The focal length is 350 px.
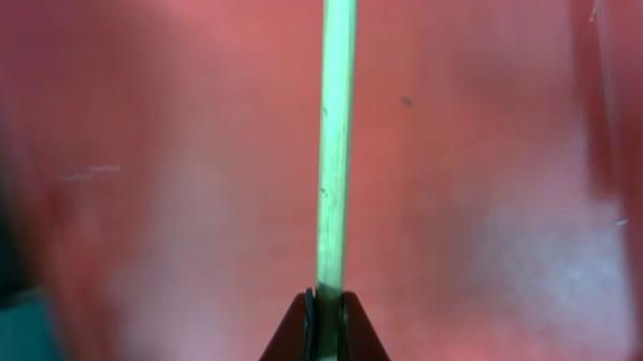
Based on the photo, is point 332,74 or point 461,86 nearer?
point 332,74

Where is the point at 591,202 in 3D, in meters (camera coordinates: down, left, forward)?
(0.011, -0.137, 0.173)

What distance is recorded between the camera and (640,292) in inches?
6.90

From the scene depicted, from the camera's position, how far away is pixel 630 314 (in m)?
0.180

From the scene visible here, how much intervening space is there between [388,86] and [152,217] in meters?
0.129

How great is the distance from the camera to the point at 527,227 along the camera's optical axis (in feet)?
0.569

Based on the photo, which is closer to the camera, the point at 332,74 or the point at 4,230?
the point at 332,74

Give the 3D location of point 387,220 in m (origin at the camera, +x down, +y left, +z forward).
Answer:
(0.020, -0.032, 0.172)

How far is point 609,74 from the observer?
0.164 meters

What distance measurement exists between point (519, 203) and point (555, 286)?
50mm

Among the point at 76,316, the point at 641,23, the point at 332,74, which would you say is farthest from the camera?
the point at 76,316

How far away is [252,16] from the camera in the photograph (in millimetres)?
160

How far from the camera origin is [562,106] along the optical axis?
0.167 m

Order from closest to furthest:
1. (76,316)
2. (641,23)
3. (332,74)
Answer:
(332,74) → (641,23) → (76,316)

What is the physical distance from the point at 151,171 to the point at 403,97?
0.124 meters

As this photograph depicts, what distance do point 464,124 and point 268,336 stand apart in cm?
14.4

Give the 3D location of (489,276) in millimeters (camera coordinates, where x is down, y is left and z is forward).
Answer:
(49, -86, 176)

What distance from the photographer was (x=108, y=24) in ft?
0.525

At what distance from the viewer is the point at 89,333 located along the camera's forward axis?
0.175 metres

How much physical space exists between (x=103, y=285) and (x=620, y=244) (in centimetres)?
26.3

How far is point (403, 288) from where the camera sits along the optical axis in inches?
6.92

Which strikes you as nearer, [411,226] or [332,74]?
[332,74]
